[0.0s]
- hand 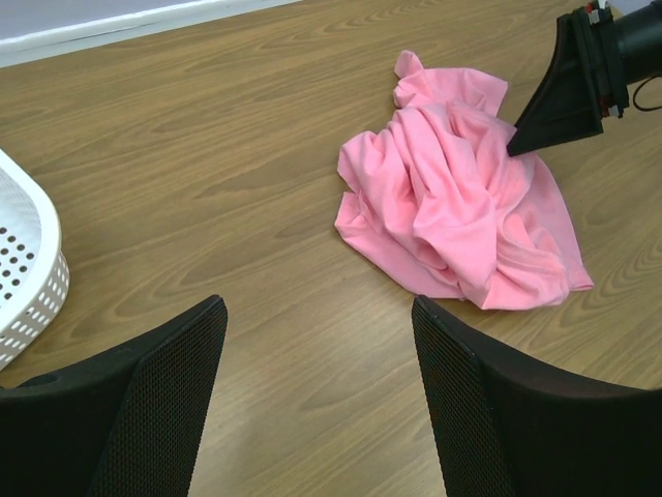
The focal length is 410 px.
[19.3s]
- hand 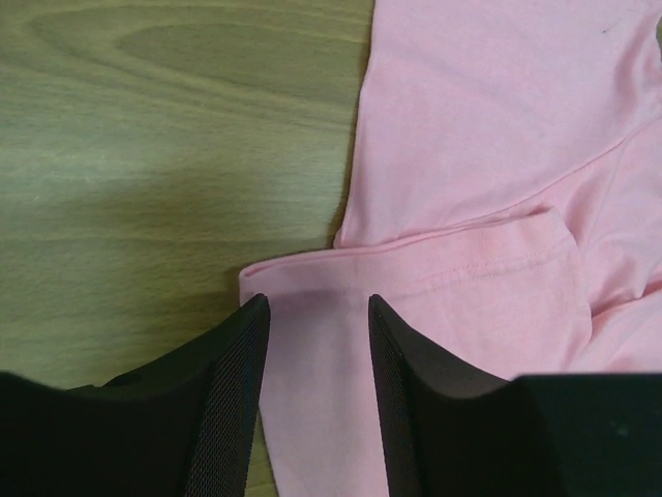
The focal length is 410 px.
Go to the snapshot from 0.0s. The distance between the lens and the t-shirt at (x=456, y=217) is 0.36 m.
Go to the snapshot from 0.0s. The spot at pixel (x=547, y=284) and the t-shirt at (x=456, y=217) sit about 0.10 m from each other.
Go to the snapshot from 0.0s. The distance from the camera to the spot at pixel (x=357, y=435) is 0.33 m.
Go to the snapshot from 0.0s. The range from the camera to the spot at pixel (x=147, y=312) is 0.34 m.
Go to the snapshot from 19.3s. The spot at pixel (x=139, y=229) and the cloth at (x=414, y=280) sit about 0.11 m from each other.
